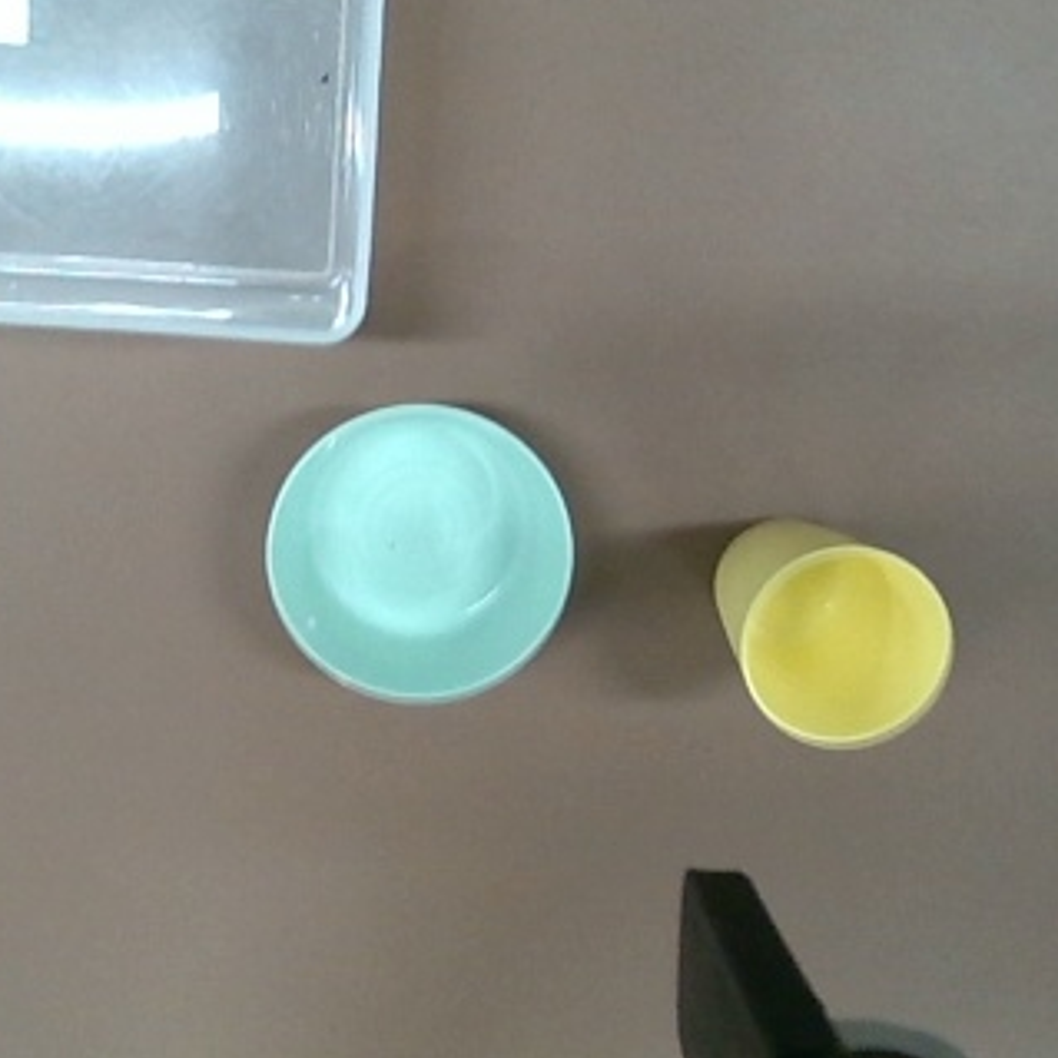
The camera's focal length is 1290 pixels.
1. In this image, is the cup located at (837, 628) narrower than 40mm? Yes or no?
no
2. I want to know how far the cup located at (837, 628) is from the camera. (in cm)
51.0
